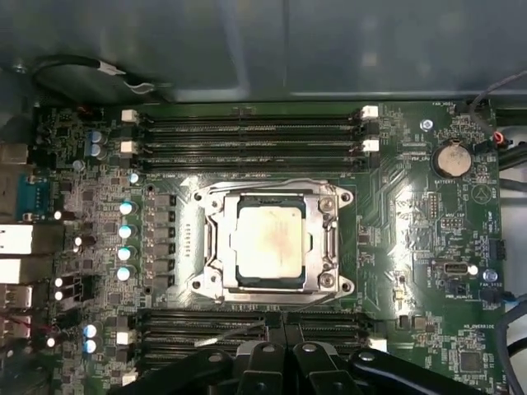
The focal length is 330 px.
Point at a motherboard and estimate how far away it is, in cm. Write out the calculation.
Location: (348, 214)
Endpoints: (65, 249), (503, 247)
Span in pixels = √((503 − 65)² + (249 − 247)²) = 438 px
Physical span ≈ 27.7 cm
Distance from the camera = focal length × physical span ÷ span in pixels = 330 × 27.7 ÷ 438 = 20.9 cm
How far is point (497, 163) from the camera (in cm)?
20.4
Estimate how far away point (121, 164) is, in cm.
19.8
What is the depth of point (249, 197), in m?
0.206
